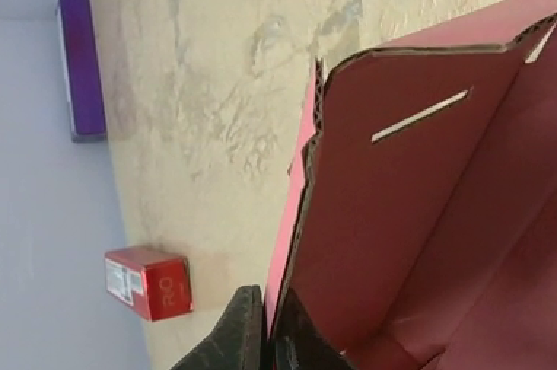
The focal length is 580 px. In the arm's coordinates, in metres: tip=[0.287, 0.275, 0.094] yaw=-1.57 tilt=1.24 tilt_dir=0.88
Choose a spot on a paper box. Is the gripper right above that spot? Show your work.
Paper box: at (512, 254)
Spot straight below the gripper: (353, 289)
Offset right in the image ≈ 0.009 m
Offset up in the image ≈ 0.006 m
Image right, in the arm's axes = (cos(yaw), sin(yaw)) = (cos(-1.57), sin(-1.57)) = (0.001, -1.000)
Image up, in the arm's axes = (-sin(yaw), cos(yaw)) = (1.000, 0.001)
Move = offset right × image right + offset up × image up = 0.009 × (0.001, -1.000) + 0.006 × (1.000, 0.001) = (0.006, -0.009) m
Goal = tip + move = (0.287, 0.275) + (0.006, -0.009) = (0.293, 0.266) m
Distance to move = √(0.006² + (-0.009)²) = 0.011 m
Lined up (within 0.02 m)? 0.011 < 0.02, so yes
